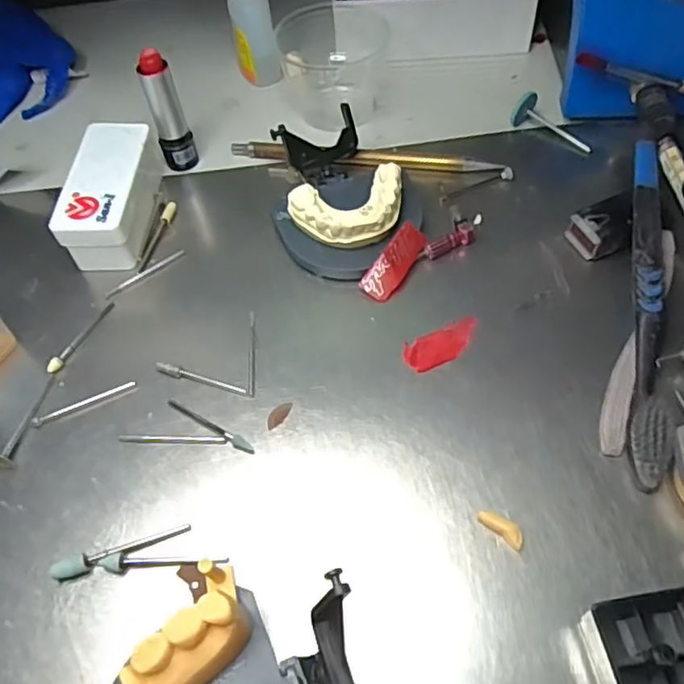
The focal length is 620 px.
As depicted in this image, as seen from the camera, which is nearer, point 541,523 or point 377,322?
point 541,523

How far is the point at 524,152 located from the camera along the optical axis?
1.118 feet

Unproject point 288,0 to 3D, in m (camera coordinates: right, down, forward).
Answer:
(-0.032, -0.207, 0.376)

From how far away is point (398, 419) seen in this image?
24.8 cm

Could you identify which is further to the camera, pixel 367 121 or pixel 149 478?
pixel 367 121

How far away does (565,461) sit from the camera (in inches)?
9.22

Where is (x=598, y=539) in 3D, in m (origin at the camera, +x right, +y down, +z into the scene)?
(0.090, 0.069, 0.218)

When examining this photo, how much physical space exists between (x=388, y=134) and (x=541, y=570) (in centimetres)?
25.1

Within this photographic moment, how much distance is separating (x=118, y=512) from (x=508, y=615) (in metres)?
0.145

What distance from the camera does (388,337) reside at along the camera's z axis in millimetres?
270

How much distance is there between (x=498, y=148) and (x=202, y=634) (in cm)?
28.5

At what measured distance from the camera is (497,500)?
22.6cm

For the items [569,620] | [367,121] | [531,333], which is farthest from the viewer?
[367,121]

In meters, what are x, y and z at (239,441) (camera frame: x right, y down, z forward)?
(-0.040, 0.039, 0.246)

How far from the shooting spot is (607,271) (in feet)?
0.940

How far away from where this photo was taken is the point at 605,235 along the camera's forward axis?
0.281 m

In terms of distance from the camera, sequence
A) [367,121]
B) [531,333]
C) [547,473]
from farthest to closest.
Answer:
[367,121] > [531,333] > [547,473]

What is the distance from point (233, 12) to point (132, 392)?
243 mm

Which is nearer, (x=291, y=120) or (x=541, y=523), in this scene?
(x=541, y=523)

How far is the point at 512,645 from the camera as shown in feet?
0.654

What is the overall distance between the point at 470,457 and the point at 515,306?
0.259 ft

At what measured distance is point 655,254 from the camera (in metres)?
0.266

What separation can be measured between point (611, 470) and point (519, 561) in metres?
0.052
